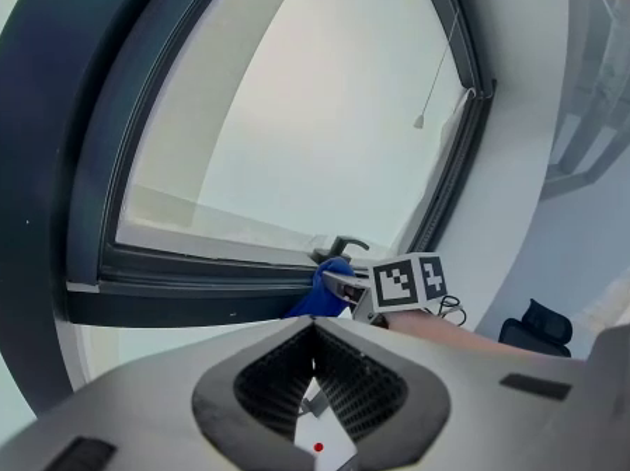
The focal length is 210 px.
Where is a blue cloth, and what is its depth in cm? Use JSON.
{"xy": [320, 302], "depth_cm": 35.3}
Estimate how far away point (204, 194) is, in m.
0.26
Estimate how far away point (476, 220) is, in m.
0.61
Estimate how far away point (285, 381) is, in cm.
7.9
